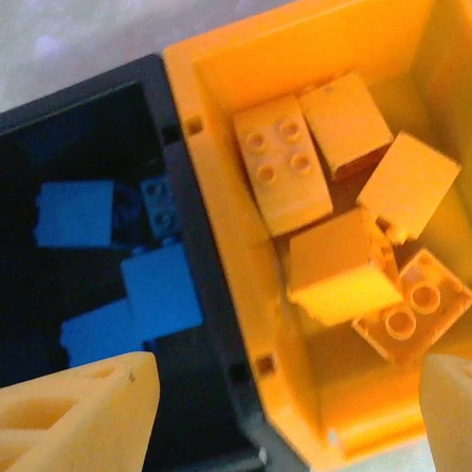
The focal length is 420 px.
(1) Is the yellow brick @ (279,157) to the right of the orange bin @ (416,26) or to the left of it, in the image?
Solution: left
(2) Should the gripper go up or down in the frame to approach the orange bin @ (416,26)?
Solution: up
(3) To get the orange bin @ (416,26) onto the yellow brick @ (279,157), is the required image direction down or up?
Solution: down
